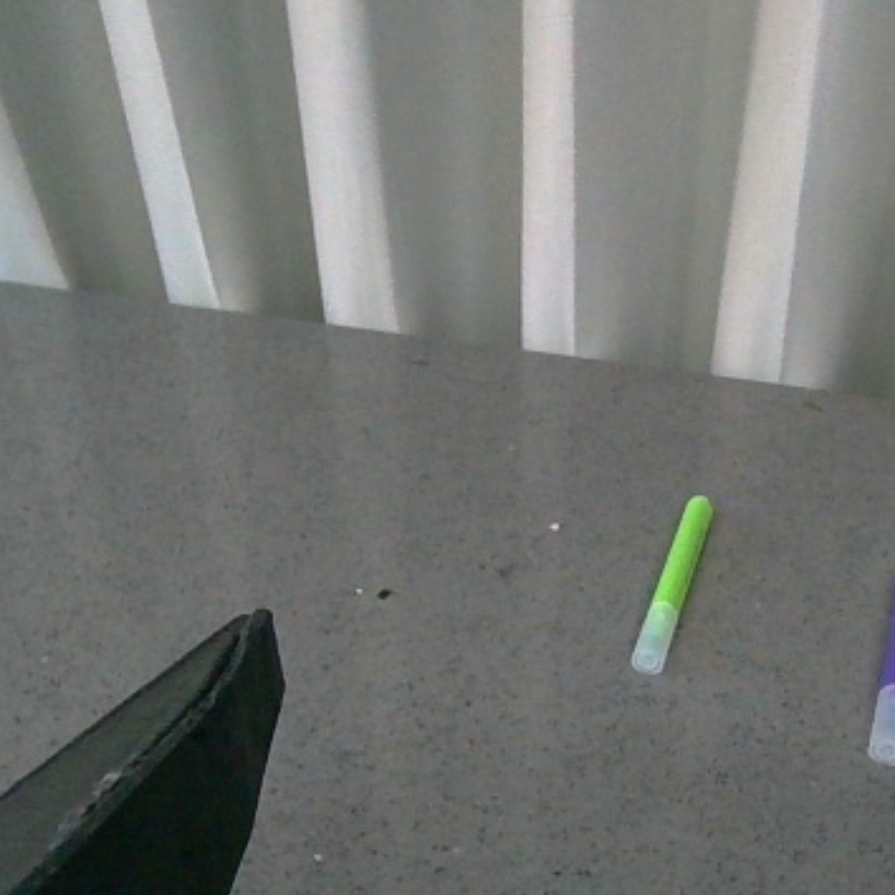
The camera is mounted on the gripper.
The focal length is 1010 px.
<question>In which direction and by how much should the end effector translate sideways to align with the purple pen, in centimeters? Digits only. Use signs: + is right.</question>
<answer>+12.9</answer>
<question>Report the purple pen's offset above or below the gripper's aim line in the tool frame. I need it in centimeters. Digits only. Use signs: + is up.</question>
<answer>-25.9</answer>
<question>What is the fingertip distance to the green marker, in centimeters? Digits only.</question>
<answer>40.0</answer>
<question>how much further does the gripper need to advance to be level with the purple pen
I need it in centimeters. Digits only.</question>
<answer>25.1</answer>
